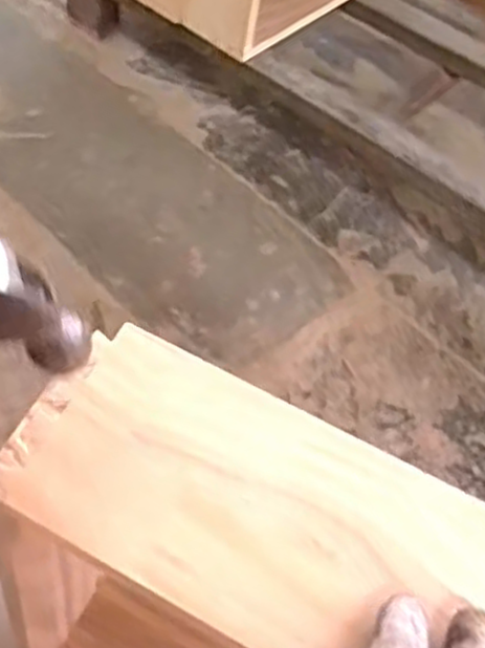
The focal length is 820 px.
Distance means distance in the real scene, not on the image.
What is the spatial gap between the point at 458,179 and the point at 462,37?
0.335 metres

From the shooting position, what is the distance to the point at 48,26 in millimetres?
1255

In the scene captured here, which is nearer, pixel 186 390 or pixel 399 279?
pixel 186 390

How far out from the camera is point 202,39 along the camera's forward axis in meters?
1.083

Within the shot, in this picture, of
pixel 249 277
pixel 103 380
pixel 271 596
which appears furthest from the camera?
pixel 249 277

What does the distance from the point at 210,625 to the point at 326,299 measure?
0.684 meters

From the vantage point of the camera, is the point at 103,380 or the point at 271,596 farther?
the point at 103,380

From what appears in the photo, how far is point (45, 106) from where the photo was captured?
3.824ft

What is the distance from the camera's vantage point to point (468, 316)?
1043 millimetres

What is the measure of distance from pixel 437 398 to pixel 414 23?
1.957 feet

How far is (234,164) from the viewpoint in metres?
1.143

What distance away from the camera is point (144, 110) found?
1.176 m

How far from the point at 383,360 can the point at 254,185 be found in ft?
0.997

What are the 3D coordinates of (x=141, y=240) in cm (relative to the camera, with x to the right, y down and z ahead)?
(-12.8, -10.6, 102.9)

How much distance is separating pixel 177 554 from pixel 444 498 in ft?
0.432

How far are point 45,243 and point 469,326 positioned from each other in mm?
531

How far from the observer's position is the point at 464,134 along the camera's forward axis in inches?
49.00

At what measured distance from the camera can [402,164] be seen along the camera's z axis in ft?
3.254

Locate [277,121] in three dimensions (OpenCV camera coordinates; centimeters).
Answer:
(5.0, -30.0, 120.5)

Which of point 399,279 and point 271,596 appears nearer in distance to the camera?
point 271,596

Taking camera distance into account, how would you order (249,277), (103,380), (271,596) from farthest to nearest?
1. (249,277)
2. (103,380)
3. (271,596)

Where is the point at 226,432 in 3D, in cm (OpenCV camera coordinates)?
(-0.9, 5.3, 41.6)

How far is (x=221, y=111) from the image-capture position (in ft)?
3.917
